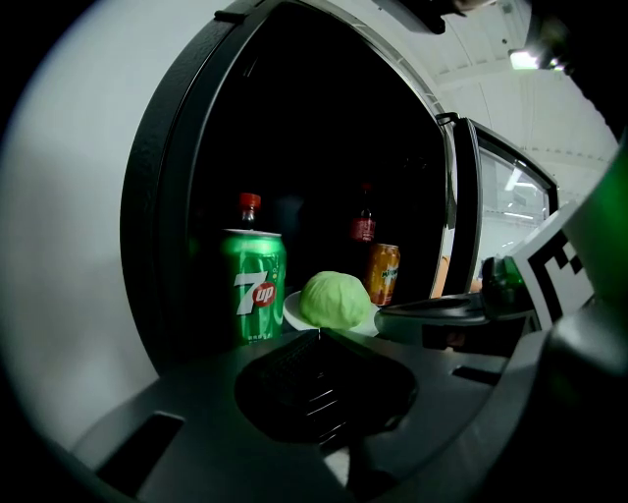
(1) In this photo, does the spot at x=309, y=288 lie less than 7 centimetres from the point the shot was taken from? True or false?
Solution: false
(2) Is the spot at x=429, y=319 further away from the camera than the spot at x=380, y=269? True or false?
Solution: false
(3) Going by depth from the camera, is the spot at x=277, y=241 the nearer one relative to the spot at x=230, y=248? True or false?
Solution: false
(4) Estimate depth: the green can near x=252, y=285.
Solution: 10.3 centimetres
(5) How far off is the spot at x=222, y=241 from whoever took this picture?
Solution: 9.9 centimetres
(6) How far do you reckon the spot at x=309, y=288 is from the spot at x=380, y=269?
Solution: 14.0 centimetres
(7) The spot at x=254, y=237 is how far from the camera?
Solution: 10.5 centimetres
